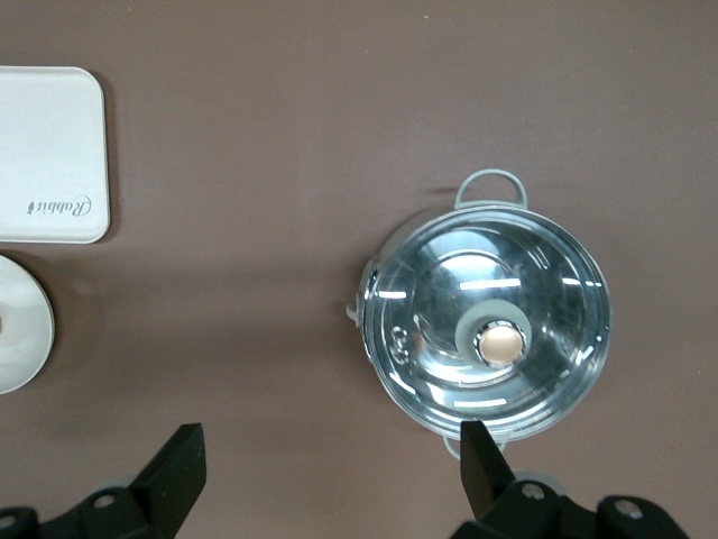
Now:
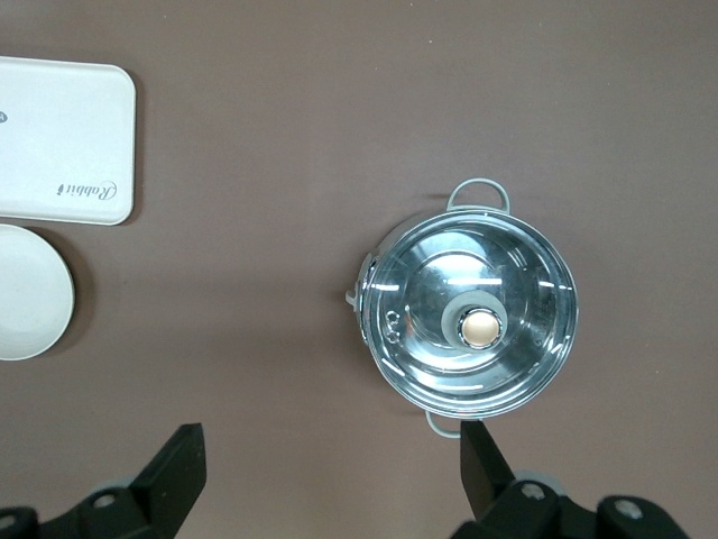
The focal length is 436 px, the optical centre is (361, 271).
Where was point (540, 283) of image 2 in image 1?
[564, 282]
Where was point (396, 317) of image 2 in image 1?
[403, 334]
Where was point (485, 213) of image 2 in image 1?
[499, 210]
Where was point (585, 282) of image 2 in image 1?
[615, 277]
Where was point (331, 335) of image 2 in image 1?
[334, 350]
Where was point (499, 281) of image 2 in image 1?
[517, 282]
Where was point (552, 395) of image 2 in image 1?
[582, 404]
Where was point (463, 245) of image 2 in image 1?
[475, 244]
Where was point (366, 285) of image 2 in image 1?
[368, 295]
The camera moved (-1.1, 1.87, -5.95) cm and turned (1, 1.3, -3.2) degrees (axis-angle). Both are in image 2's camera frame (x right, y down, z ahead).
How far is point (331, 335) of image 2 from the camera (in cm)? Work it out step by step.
Same point in image 1: (334, 350)
Lens distortion: small
Without the rotation = (334, 350) rotated by (-1, -1.3, 3.2) degrees = (319, 356)
Disparity in y = 356 - 335 = 21 px
Pixels from centre = 356 - 271 = 85 px
Depth = (focal length × move down - pixels from centre × move ahead) / disparity = (436 × 1.87 - 85 × (-5.95)) / 21 = (815.32 - (-505.75)) / 21 = 1321.07 / 21 = 62.9 cm
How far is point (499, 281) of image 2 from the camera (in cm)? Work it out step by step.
Same point in image 1: (517, 282)
Lens distortion: small
Without the rotation = (517, 282) rotated by (-1, -1.3, 3.2) degrees = (505, 298)
Disparity in y = 298 - 281 = 17 px
Pixels from centre = 298 - 271 = 27 px
Depth = (focal length × move down - pixels from centre × move ahead) / disparity = (436 × 1.87 - 27 × (-5.95)) / 17 = (815.32 - (-160.65)) / 17 = 975.97 / 17 = 57.4 cm
